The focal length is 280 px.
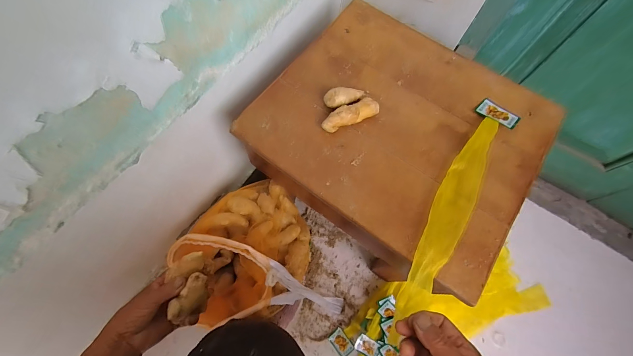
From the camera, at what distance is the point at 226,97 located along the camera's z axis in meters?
0.447

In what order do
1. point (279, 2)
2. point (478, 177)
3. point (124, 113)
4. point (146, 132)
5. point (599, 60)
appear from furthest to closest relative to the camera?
point (599, 60), point (279, 2), point (478, 177), point (146, 132), point (124, 113)

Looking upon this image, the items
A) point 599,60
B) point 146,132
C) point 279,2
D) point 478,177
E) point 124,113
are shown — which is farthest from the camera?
point 599,60

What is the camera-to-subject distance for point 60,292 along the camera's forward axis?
1.299 feet

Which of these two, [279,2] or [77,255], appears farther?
[279,2]

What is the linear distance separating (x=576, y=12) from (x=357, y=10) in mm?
435

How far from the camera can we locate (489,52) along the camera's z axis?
664 millimetres

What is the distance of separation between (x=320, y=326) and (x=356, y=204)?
45.2 centimetres

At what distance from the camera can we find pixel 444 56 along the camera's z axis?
1.574ft

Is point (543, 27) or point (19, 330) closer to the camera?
point (19, 330)

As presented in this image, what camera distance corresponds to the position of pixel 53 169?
0.281m

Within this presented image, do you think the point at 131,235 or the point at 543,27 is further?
the point at 543,27

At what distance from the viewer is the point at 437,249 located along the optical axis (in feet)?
1.129

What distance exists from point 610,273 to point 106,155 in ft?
3.899

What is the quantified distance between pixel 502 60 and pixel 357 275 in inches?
25.10

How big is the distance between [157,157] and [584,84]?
34.46 inches

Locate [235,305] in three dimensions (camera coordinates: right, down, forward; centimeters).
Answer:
(-14.8, 23.3, 50.5)

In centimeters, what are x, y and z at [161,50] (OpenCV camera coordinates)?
(-17.0, -14.0, 30.3)

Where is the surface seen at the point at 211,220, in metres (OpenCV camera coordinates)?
(-0.197, 0.079, 0.516)

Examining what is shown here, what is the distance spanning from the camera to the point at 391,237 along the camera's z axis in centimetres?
35.3

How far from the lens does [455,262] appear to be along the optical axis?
1.147ft

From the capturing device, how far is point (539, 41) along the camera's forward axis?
1.989 ft

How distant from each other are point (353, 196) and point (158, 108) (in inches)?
10.68
